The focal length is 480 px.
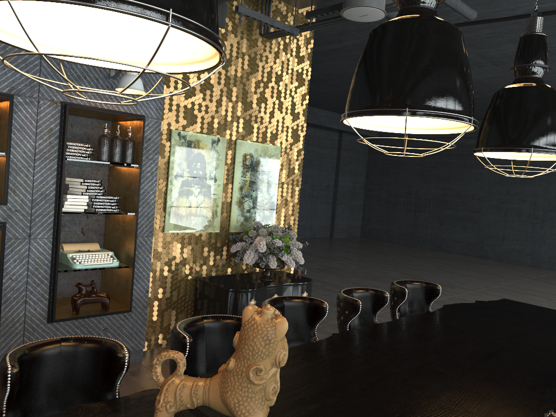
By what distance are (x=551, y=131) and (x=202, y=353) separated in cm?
248

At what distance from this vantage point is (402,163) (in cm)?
1738

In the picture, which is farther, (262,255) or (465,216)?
(465,216)

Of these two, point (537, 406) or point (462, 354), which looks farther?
point (462, 354)

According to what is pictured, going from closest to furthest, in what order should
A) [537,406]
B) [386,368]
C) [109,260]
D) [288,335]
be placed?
[537,406] → [386,368] → [288,335] → [109,260]

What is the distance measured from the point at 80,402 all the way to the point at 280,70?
4.70 metres

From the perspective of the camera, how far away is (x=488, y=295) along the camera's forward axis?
9.45m

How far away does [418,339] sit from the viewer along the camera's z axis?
10.2 ft

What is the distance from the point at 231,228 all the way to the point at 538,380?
3.66 meters

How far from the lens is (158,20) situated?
993 mm

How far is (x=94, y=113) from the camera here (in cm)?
423

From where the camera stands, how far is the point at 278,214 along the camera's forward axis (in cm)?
616

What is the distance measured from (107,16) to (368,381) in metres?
1.95

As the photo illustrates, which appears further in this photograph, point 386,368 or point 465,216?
point 465,216

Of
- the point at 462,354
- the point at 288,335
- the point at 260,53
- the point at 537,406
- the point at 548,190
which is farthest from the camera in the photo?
the point at 548,190

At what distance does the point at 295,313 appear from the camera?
10.6ft

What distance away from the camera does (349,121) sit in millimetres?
2411

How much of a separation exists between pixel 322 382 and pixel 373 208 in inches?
641

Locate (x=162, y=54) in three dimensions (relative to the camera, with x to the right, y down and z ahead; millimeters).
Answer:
(-359, -464, 1498)

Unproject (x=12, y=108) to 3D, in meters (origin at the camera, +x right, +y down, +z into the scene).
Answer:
(-2.04, -0.73, 3.69)

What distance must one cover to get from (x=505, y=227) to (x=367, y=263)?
17.8 ft

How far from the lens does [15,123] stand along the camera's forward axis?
3.72 metres

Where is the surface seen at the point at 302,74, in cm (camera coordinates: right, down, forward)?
(31, -167, 623)
